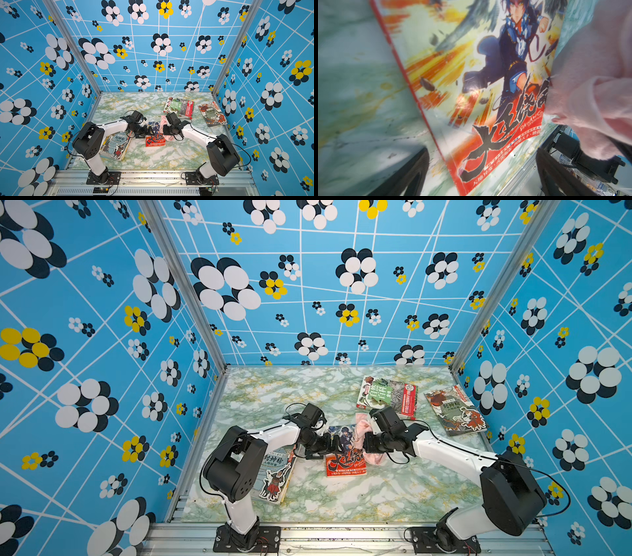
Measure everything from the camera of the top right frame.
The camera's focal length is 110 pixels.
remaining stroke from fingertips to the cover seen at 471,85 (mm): 16
